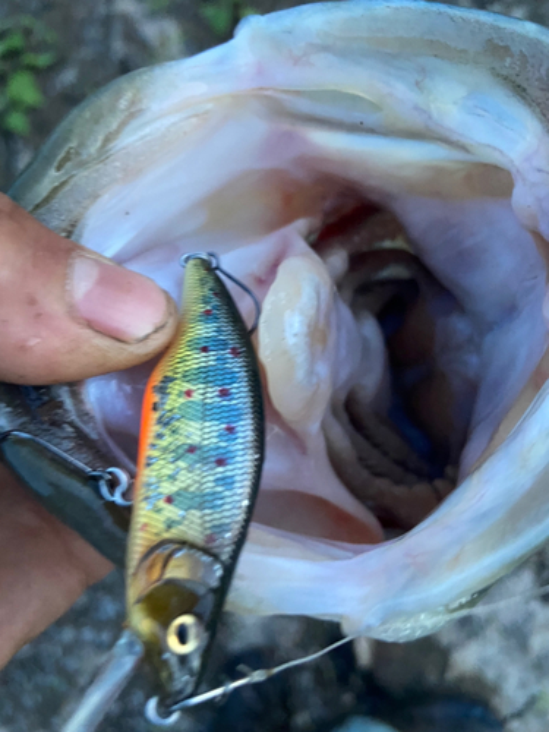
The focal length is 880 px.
**Question:** What is the true 3D distance from the surface at 202,353 to the minnow lure at 188,491, in mm? Just the number.
**Answer:** 19

**Question:** Estimate how far from the lens the surface at 173,453 is. Give it in mm. Just the number.
**Answer:** 106

**Question:** Tell me how far into the scene the minnow lure at 188,491 sits, measured from the camera. Give it in mm. Just the number.
**Answer:** 104

**Question:** Compare the surface at 281,186 with the surface at 202,353: which one is closer to the camera?
**Answer:** surface at 202,353

**Question:** Quick one: depth of the surface at 133,346, in mm? Just the number.
**Answer:** 121

